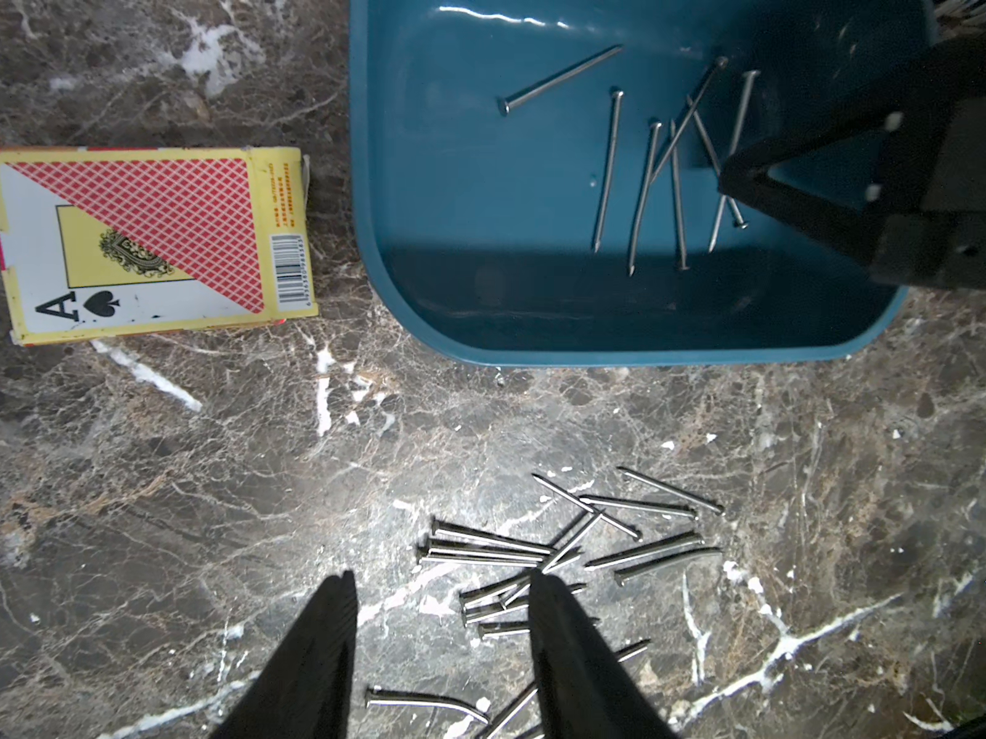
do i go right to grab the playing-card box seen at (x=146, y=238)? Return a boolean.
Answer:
False
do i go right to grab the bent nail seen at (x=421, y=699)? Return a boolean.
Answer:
False
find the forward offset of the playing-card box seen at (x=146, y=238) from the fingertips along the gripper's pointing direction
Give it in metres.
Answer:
0.100 metres.
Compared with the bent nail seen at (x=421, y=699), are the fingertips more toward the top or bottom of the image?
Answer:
Top.
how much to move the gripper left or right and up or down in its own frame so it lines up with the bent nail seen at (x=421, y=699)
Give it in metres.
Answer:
Left by 0.013 metres; down by 0.161 metres.
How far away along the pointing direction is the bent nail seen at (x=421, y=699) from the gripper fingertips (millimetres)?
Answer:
57 millimetres.
